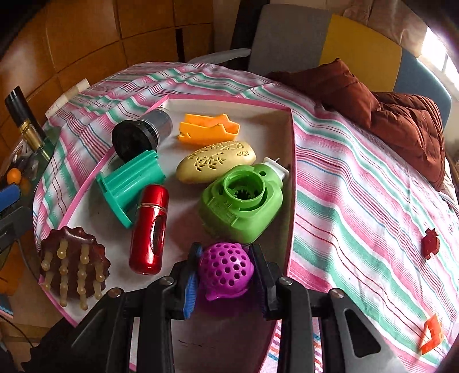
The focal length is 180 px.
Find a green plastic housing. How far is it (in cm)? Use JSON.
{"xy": [244, 201], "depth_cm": 10.8}
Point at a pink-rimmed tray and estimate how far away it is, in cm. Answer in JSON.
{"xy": [291, 184], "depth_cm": 13.5}
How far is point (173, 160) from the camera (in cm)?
18.6
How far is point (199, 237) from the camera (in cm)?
14.0
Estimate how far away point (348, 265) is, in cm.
12.6
